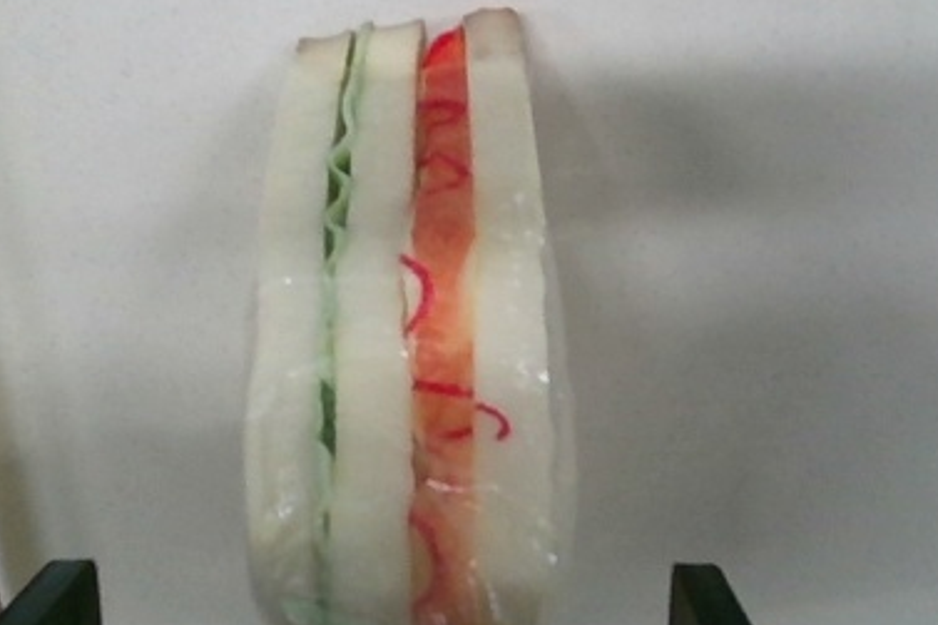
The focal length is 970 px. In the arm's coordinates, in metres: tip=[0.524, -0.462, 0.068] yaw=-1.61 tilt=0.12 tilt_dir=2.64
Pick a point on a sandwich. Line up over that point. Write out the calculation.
Sandwich: at (409, 479)
Going straight down, the gripper lands at: (392, 576)
Error right in the picture: about 0.006 m
Error up in the picture: about 0.030 m
Picture right, in the arm's axes = (cos(yaw), sin(yaw)) = (cos(-1.61), sin(-1.61)) = (-0.039, -0.999)
Picture up, in the arm's axes = (-sin(yaw), cos(yaw)) = (0.999, -0.039)
Move = error right * picture right + error up * picture up = 0.006 * (-0.039, -0.999) + 0.030 * (0.999, -0.039) = (0.030, -0.007) m
New position = tip + move = (0.524, -0.462) + (0.030, -0.007) = (0.554, -0.469) m
Distance to move = sqrt(0.030^2 + (-0.007)^2) = 0.031 m
Already lined up (within 0.02 m)? 0.031 >= 0.02, so no
